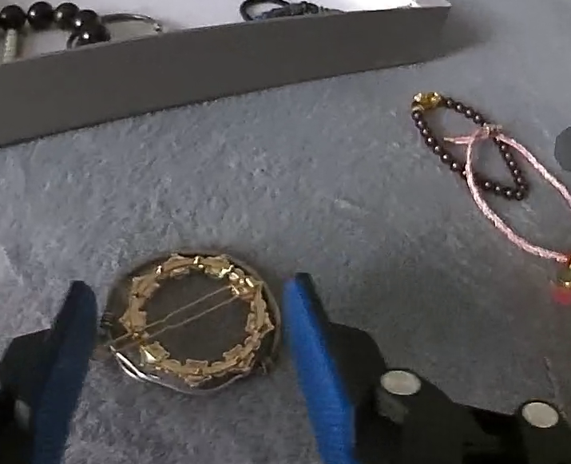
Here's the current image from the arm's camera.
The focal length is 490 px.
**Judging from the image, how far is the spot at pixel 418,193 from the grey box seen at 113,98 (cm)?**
12.2

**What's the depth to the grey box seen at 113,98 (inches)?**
6.6

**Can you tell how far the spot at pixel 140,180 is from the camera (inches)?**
6.3

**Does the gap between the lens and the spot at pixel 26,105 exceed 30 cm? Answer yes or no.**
No.

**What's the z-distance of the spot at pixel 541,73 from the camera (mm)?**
308

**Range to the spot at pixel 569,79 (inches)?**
12.6

